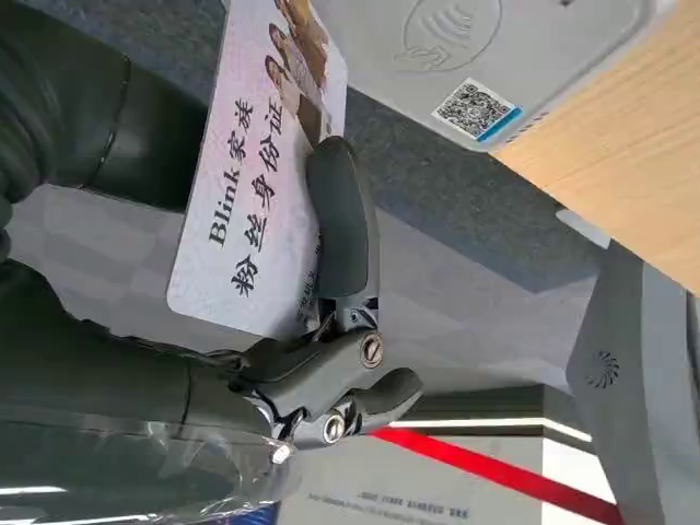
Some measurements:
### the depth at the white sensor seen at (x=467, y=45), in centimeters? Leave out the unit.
15.3

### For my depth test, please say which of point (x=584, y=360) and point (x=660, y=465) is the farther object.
point (x=584, y=360)

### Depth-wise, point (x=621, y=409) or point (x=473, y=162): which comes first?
point (x=621, y=409)

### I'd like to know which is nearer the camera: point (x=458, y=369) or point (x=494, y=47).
point (x=494, y=47)

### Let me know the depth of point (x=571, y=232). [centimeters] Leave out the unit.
159.3

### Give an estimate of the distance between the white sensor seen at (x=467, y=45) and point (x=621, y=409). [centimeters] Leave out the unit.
119.5

